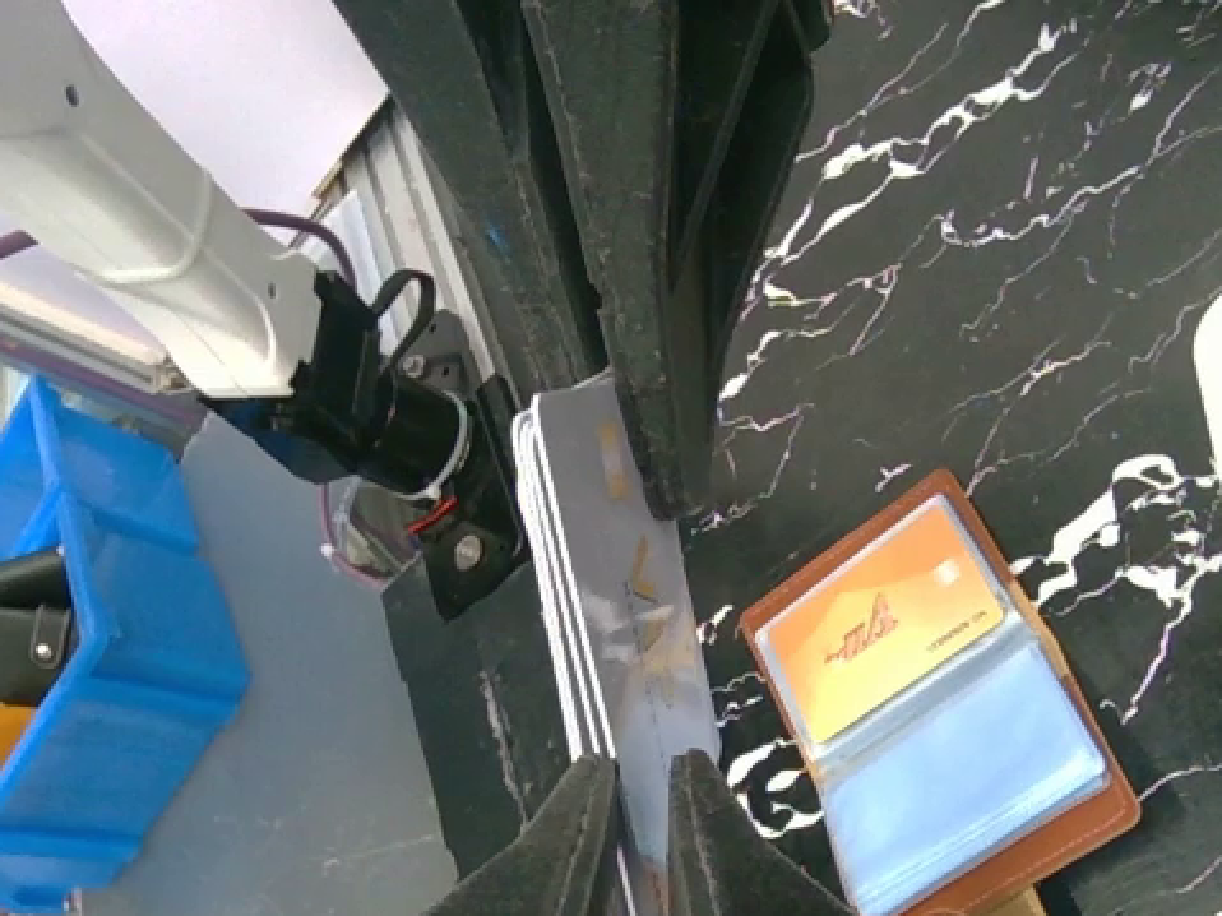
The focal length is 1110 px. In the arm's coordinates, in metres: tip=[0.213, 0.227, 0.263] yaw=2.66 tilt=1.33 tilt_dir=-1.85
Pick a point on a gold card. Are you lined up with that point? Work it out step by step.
Gold card: pixel (904, 605)
Spot straight below the gripper: (646, 766)
Gap right in the image ≈ -0.070 m (as if seen from straight overhead; perspective puts the point's pixel right of the landing spot)
Gap up in the image ≈ 0.118 m
Image right, in the arm's axes = (cos(yaw), sin(yaw)) = (cos(2.66), sin(2.66)) = (-0.886, 0.463)
Image up, in the arm's axes = (-sin(yaw), cos(yaw)) = (-0.463, -0.886)
Move = gap right · image right + gap up · image up = -0.070 · (-0.886, 0.463) + 0.118 · (-0.463, -0.886) = (0.007, -0.137) m
New position = tip + move = (0.213, 0.227) + (0.007, -0.137) = (0.220, 0.090) m
Distance to move = √(0.007² + (-0.137)²) = 0.137 m
Lined up (within 0.02 m)? 0.137 ≥ 0.02, so no
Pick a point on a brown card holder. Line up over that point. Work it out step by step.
Brown card holder: pixel (988, 907)
Spot straight below the gripper: (646, 766)
Gap right in the image ≈ -0.048 m (as if seen from straight overhead; perspective puts the point's pixel right of the landing spot)
Gap up in the image ≈ 0.008 m (as if seen from straight overhead; perspective puts the point's pixel below the landing spot)
Image right, in the arm's axes = (cos(yaw), sin(yaw)) = (cos(2.66), sin(2.66)) = (-0.886, 0.463)
Image up, in the arm's axes = (-sin(yaw), cos(yaw)) = (-0.463, -0.886)
Move = gap right · image right + gap up · image up = -0.048 · (-0.886, 0.463) + 0.008 · (-0.463, -0.886) = (0.039, -0.029) m
New position = tip + move = (0.213, 0.227) + (0.039, -0.029) = (0.252, 0.198) m
Distance to move = √(0.039² + (-0.029)²) = 0.049 m
Lined up already (within 0.02 m)? 0.049 ≥ 0.02, so no
